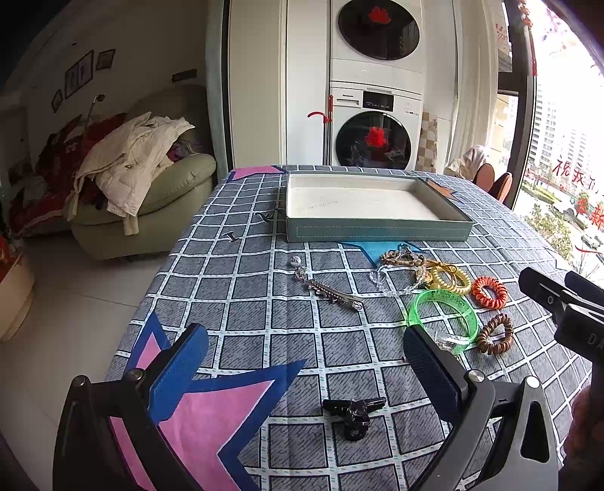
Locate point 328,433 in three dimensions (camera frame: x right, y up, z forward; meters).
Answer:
(0.016, -0.119, 0.126)

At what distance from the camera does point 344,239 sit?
30.8 cm

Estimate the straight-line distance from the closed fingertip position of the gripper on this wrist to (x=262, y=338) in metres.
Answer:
0.080

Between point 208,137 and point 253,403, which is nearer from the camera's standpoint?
point 253,403

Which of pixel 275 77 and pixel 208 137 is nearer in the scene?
pixel 275 77

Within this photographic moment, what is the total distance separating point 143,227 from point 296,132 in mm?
1063

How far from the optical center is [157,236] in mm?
984

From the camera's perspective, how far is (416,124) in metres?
1.208

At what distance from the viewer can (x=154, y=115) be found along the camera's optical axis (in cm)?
107.0

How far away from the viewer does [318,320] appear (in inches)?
8.15

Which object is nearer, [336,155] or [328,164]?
[328,164]

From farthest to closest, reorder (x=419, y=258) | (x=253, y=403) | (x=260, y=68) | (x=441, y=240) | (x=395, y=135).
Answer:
(x=395, y=135), (x=260, y=68), (x=441, y=240), (x=419, y=258), (x=253, y=403)

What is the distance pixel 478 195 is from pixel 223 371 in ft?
2.437

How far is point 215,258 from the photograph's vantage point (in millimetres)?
287

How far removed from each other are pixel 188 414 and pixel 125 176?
107.5 cm

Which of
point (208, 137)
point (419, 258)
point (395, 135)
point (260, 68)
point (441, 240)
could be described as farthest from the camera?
point (395, 135)

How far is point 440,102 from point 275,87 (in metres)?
1.213

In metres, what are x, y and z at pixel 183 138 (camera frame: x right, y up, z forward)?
(-0.701, 0.695, 1.084)

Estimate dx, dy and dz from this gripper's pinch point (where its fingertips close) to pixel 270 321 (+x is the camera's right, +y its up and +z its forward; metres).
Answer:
(-0.031, -0.023, 0.076)

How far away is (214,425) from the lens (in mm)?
127

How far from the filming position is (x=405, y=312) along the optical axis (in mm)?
211

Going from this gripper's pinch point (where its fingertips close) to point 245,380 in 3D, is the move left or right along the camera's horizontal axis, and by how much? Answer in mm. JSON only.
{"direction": "left", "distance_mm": 45}

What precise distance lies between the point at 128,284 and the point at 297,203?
115.0 cm

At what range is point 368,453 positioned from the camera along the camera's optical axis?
4.36 inches

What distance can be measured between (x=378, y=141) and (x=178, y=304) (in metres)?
1.465

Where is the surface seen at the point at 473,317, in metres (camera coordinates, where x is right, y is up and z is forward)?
(0.170, -0.059, 0.184)

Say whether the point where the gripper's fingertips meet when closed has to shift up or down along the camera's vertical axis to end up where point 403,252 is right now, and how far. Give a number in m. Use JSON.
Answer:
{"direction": "up", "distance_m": 0.043}
